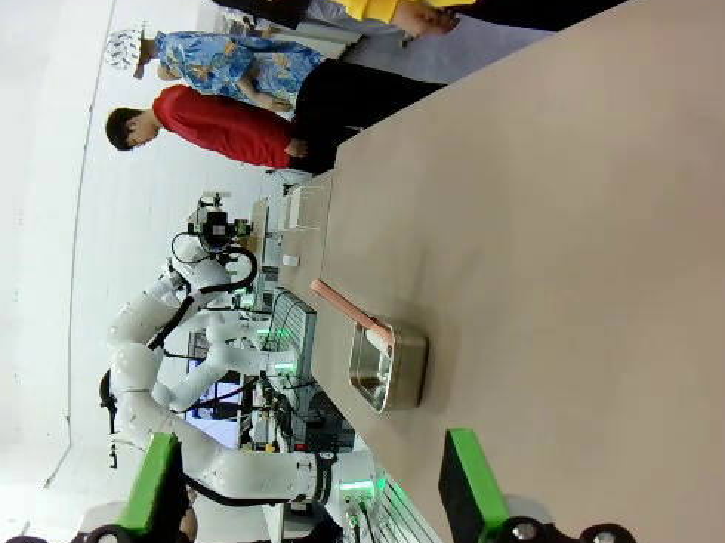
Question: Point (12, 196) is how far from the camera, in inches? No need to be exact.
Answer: 142 in.

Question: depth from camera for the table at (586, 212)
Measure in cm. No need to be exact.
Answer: 46 cm.

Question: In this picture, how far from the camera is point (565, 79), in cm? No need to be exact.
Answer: 50 cm.

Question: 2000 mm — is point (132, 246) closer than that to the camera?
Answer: No.

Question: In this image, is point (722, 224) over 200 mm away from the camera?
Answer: Yes.

